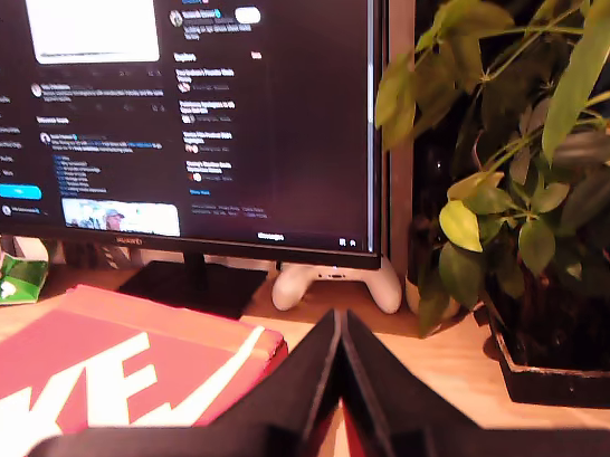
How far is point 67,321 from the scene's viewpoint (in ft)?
1.455

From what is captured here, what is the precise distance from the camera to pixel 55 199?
593 mm

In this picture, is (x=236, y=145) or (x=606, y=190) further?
(x=236, y=145)

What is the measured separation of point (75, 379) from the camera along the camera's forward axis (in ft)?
1.231

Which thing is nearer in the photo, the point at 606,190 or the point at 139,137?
the point at 606,190

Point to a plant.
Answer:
[537, 160]

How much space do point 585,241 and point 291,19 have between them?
1.018 ft

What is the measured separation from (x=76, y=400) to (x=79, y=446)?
33.8 centimetres

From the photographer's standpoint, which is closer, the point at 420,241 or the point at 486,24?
the point at 486,24

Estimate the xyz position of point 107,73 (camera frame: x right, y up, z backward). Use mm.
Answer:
(-194, 154, -512)

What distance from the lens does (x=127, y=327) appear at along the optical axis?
0.428 metres

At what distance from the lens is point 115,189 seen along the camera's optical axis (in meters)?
0.558

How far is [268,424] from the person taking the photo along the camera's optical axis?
0.080 metres

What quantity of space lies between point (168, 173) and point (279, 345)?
0.768 ft

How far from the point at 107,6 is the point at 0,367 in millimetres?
329

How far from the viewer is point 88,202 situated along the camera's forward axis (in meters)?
0.577

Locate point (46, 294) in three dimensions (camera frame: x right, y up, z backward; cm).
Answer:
(-35.3, -9.0, -72.3)

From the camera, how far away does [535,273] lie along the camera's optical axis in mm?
389
